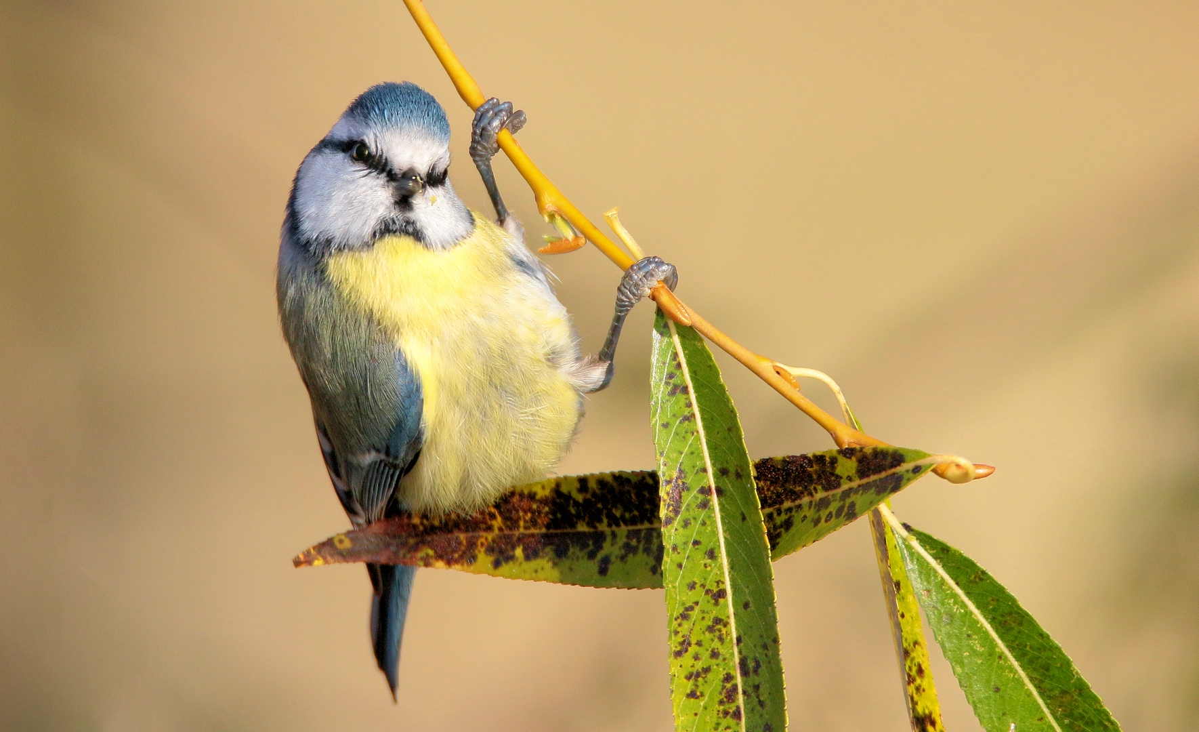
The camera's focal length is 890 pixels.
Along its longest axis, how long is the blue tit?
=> I'd say 11.7 cm.
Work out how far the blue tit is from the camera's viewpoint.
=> Approximately 16.7 cm.
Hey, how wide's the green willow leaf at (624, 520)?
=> About 1.8 cm, judging by the image.
